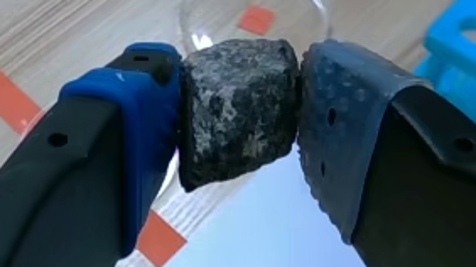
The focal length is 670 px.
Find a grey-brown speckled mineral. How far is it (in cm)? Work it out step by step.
Location: (240, 83)
Edge pixels: (239, 39), (239, 174)
Span in the image = 174 - 39 = 135 px
True span: about 2.9 cm
Distance = focal length * true span / span in the image = 670 * 2.9 / 135 = 14.4 cm
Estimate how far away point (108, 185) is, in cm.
11.2
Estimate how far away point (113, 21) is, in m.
0.43
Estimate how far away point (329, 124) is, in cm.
12.9
